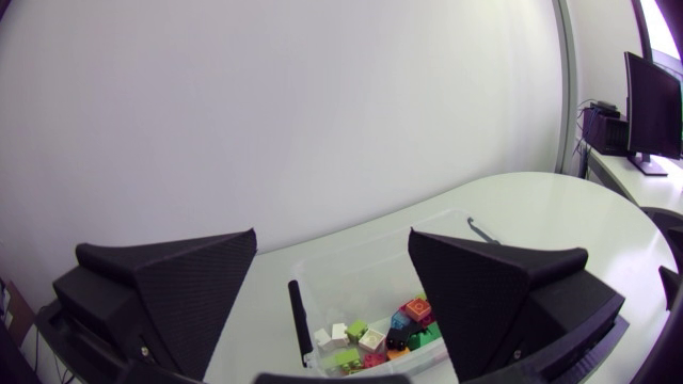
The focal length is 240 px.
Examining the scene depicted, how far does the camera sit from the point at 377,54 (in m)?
0.53

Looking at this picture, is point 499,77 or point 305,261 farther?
point 499,77

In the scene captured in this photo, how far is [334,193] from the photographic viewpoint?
2.054 ft

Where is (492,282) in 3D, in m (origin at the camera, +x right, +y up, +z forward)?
(0.043, -0.029, 0.049)

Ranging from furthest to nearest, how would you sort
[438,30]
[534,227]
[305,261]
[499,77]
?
1. [499,77]
2. [438,30]
3. [534,227]
4. [305,261]

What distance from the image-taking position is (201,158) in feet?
1.63

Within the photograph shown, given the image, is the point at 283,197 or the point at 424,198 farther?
the point at 424,198

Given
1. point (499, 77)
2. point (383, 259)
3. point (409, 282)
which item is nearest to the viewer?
point (383, 259)

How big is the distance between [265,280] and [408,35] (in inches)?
27.88

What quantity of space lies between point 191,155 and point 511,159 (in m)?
1.14

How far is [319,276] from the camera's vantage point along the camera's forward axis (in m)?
0.32

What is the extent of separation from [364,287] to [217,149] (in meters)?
0.42

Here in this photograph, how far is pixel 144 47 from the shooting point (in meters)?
0.37

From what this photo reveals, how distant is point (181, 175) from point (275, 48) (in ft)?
1.19

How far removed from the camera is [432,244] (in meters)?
0.08

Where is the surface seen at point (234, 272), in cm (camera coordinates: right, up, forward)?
(-3.7, -3.7, 8.1)

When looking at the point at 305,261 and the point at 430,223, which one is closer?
the point at 305,261

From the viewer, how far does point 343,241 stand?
0.61 metres

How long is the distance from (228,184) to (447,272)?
0.55 m

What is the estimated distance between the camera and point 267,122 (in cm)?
51.8

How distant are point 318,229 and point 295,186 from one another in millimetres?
148

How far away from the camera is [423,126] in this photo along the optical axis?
636 millimetres

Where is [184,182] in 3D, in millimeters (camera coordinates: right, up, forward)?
(-353, -21, 503)
